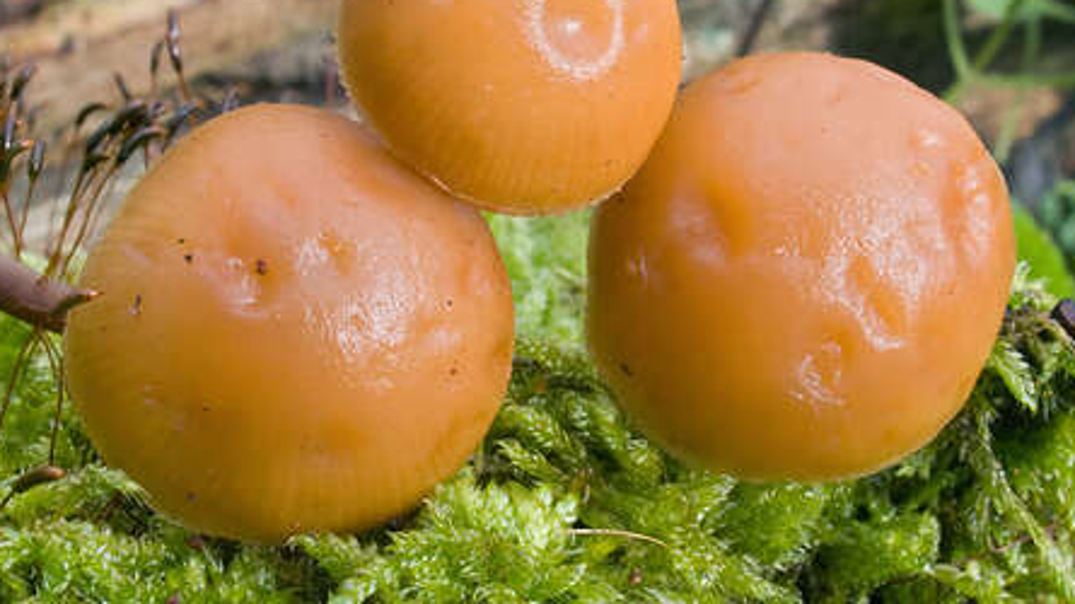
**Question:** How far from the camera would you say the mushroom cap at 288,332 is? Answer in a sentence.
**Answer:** The distance from the camera to the mushroom cap at 288,332 is 79 mm.

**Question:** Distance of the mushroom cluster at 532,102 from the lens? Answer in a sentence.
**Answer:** Looking through the camera, the mushroom cluster at 532,102 is about 80 mm away.

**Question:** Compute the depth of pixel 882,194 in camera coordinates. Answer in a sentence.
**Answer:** The camera sees pixel 882,194 at a depth of 83 mm.

